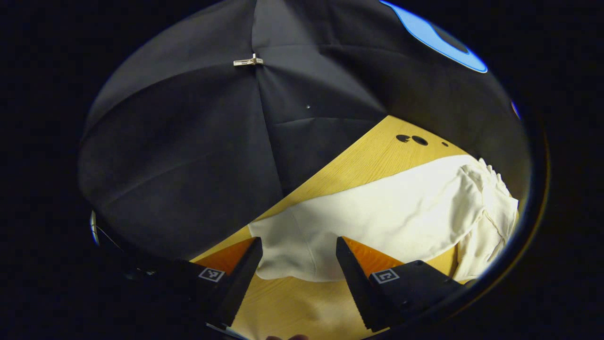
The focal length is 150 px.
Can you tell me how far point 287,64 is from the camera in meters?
0.371

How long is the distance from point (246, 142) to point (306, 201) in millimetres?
358

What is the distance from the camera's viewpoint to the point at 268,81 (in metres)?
0.408

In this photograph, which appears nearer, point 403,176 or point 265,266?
point 265,266

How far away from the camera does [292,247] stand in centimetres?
17.5

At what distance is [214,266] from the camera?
0.079 m

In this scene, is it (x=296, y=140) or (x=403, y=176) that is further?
(x=296, y=140)

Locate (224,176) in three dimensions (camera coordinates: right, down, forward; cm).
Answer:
(-27.0, 0.8, 48.4)

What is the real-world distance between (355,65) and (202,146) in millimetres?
582

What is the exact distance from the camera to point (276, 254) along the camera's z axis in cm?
16.7

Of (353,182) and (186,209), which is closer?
(353,182)

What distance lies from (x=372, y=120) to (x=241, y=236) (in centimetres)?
57.1

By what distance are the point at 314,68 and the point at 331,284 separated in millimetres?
605

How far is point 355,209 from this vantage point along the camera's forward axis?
209 mm

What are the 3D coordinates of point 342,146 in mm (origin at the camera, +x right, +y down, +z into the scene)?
(167, -127, 586)

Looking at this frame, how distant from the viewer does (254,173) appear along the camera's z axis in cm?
54.0

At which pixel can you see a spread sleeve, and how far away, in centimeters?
(378, 213), 19.9 centimeters

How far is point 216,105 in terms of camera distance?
37.1cm
